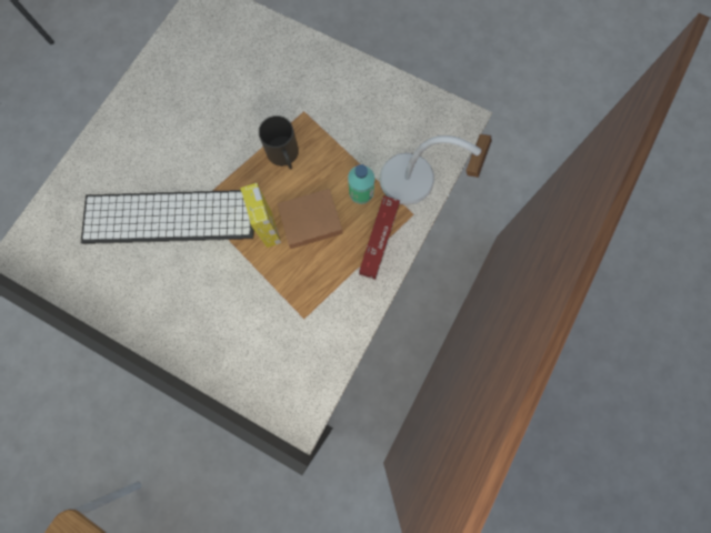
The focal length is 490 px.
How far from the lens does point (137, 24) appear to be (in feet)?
7.644

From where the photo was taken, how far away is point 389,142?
130.3cm

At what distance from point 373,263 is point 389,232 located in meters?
0.087

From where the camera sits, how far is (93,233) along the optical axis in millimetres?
1237

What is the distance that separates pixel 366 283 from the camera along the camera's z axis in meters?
1.216

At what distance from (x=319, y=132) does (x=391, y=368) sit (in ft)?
3.326

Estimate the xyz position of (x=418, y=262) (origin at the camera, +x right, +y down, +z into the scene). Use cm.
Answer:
(26.0, -1.6, 204.3)

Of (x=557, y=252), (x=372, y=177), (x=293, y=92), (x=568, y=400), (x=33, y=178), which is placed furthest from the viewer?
(x=33, y=178)

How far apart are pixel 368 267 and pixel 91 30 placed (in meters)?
2.042

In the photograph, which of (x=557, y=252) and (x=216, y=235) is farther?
(x=216, y=235)

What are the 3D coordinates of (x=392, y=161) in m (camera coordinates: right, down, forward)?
(0.096, -0.270, 1.270)

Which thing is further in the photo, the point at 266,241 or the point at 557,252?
the point at 266,241

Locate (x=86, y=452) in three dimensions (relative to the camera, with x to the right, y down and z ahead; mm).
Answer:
(-1029, 711, 1886)

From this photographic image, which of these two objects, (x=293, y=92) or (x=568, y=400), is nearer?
(x=293, y=92)

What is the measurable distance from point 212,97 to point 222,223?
1.221ft

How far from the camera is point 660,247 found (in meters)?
2.044

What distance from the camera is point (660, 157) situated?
213.8cm

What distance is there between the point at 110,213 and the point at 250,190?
0.426m

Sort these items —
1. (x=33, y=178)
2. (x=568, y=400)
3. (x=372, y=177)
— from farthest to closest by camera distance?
(x=33, y=178), (x=568, y=400), (x=372, y=177)

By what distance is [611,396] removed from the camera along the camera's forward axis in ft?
6.259

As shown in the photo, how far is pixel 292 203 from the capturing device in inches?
48.21

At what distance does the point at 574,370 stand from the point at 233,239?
1436 millimetres

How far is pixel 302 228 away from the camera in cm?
120.9
